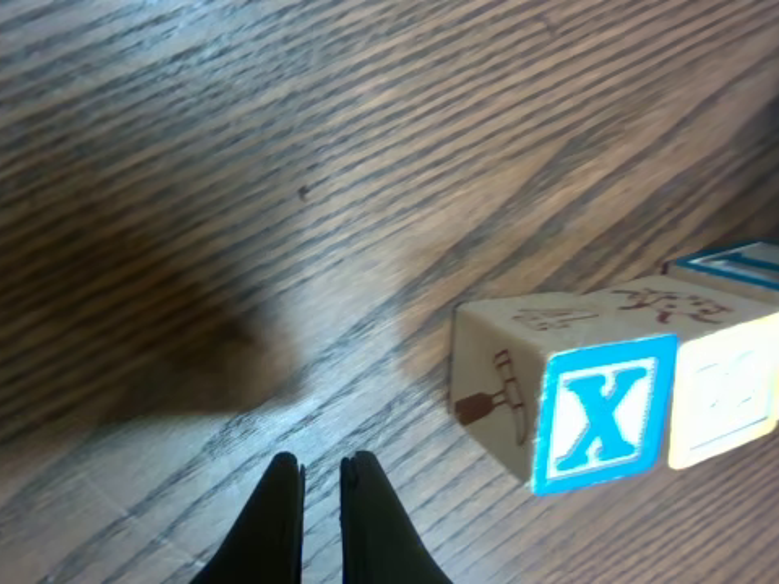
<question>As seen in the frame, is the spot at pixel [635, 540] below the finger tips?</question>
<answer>Yes.</answer>
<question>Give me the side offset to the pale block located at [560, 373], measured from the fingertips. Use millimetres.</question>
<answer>It's 44 millimetres to the right.</answer>
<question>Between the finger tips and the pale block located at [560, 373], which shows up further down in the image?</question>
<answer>The finger tips are further down in the image.</answer>
